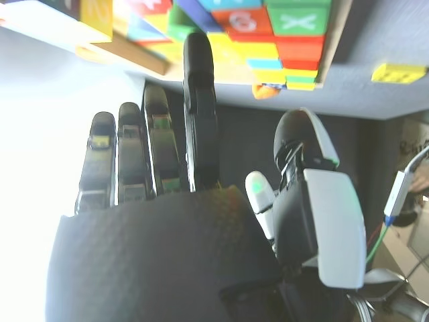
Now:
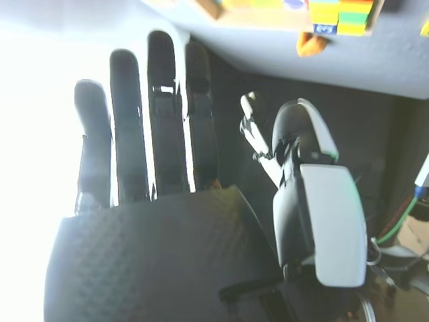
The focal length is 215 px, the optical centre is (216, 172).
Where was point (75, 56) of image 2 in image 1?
[15, 121]
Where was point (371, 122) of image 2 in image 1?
[337, 140]
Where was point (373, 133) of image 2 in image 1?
[341, 150]
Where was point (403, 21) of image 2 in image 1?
[353, 70]
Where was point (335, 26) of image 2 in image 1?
[284, 84]
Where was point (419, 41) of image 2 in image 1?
[371, 83]
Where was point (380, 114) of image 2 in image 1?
[345, 131]
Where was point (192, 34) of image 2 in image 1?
[146, 78]
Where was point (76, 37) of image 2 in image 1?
[14, 101]
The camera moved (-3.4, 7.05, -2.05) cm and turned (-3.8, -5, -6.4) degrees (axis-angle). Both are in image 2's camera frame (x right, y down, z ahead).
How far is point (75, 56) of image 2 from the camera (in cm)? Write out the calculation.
Match in image 1: (15, 121)
Lens distortion: too large to triangulate
Depth by eye ~ 37.9 cm
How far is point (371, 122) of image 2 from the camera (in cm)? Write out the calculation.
Match in image 1: (337, 140)
Lens distortion: too large to triangulate
Depth by eye ~ 77.2 cm
